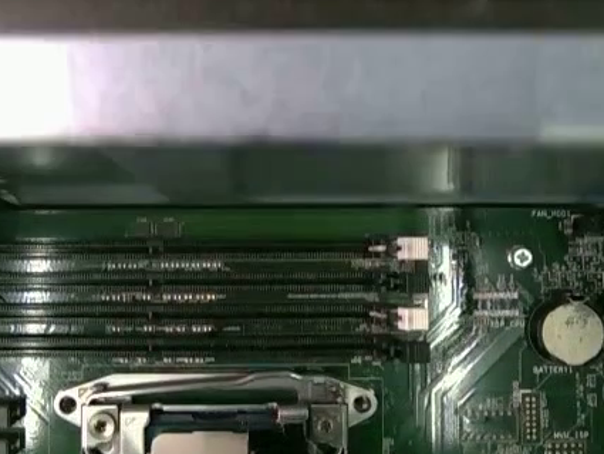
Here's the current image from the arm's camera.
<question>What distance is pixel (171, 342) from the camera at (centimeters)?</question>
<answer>17.6 centimetres</answer>
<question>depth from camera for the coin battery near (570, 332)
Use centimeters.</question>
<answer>18.5 centimetres</answer>
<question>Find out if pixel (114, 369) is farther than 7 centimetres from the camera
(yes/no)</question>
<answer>yes</answer>
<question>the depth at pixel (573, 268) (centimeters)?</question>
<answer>19.2 centimetres</answer>
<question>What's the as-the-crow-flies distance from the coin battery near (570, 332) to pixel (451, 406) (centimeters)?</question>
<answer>4.4 centimetres</answer>
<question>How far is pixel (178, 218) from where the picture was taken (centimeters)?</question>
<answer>17.8 centimetres</answer>
